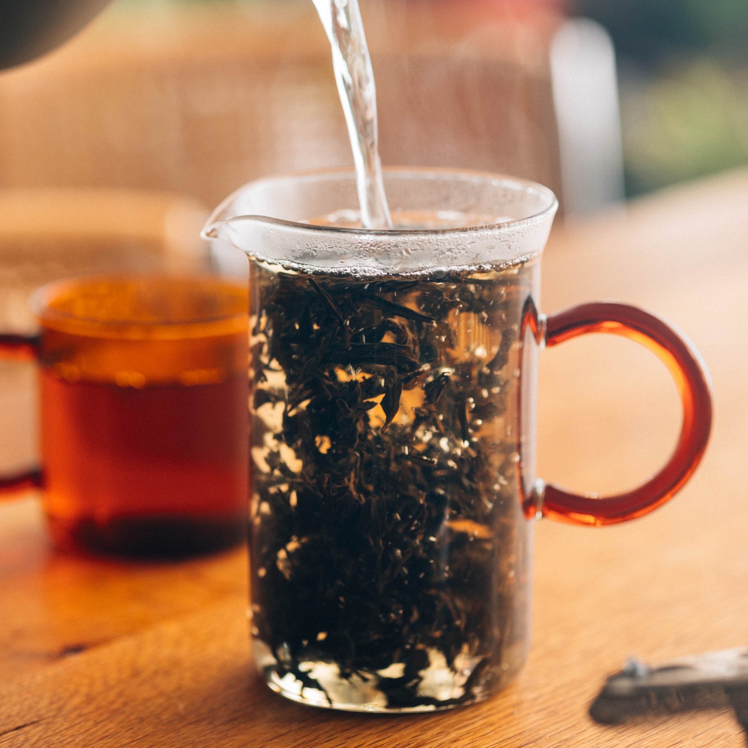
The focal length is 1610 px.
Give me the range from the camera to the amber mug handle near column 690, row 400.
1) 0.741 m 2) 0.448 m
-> 2)
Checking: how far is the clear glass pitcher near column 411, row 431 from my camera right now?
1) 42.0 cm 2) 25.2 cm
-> 1)
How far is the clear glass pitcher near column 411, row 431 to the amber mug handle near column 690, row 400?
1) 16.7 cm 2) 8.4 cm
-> 2)
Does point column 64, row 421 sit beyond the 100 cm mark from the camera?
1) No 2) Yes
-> 1)
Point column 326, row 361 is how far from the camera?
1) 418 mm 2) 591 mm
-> 1)
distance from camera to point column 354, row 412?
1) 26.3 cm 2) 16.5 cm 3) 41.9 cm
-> 3)
